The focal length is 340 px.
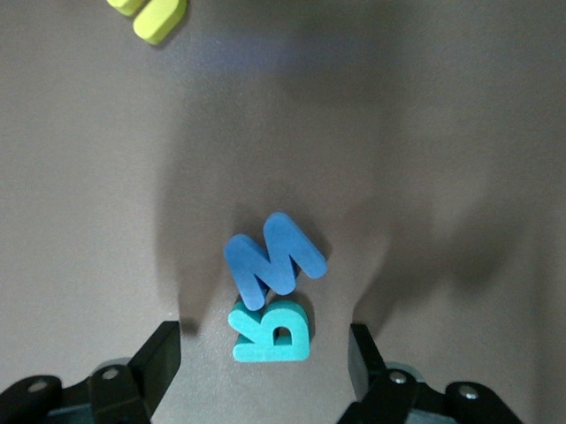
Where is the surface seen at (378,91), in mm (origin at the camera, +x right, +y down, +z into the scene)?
(35, -47, 130)

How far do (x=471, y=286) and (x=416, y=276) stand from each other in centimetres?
2.4

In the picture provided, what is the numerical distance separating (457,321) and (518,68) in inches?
4.05

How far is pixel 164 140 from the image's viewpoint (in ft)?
0.458

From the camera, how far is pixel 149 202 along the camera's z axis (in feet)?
0.478

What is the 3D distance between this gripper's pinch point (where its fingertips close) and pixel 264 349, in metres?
0.016

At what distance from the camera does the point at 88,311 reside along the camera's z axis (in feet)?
0.519

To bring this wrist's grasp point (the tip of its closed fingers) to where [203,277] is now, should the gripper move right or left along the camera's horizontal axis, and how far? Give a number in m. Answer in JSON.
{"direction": "left", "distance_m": 0.026}

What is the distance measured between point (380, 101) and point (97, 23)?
114 mm

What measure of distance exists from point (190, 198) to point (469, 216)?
0.374 feet

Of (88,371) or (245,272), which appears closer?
(245,272)

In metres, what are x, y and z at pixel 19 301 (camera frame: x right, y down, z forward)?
(-0.125, 0.040, 0.160)

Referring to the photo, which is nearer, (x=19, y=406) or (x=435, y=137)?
(x=19, y=406)

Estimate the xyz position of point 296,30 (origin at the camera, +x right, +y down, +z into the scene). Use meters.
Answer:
(0.004, -0.070, 0.128)

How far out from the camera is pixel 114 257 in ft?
0.498

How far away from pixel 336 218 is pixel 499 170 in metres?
0.066

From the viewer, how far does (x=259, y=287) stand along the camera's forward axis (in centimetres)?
14.4

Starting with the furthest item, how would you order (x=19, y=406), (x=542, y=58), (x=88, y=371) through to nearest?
1. (x=88, y=371)
2. (x=542, y=58)
3. (x=19, y=406)

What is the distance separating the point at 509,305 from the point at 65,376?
0.684ft

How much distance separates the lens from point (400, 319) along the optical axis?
0.485 feet

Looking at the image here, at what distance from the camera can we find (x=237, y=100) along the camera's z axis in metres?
0.134

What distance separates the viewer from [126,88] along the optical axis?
0.448 ft

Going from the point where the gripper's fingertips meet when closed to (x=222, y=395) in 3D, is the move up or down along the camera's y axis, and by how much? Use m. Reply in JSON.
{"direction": "down", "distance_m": 0.024}

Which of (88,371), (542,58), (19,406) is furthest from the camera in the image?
(88,371)

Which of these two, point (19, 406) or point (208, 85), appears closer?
point (19, 406)

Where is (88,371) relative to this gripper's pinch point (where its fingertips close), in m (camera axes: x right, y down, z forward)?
(-0.086, 0.014, 0.001)

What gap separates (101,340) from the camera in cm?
16.1
